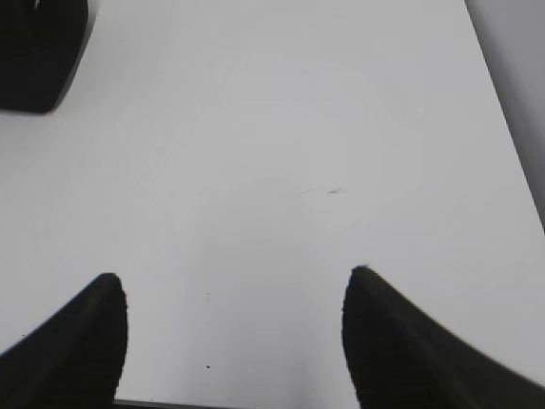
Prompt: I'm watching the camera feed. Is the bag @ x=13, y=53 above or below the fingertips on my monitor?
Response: Above.

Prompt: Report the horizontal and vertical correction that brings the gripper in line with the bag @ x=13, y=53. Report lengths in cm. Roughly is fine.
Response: 19 cm to the left / 3 cm up.

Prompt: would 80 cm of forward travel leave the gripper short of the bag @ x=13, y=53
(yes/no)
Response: No.

